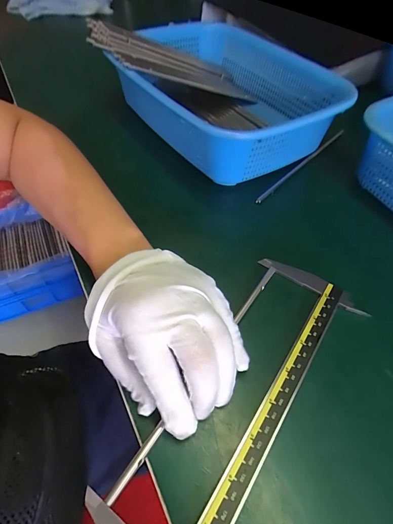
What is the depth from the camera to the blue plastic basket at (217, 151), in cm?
38.1
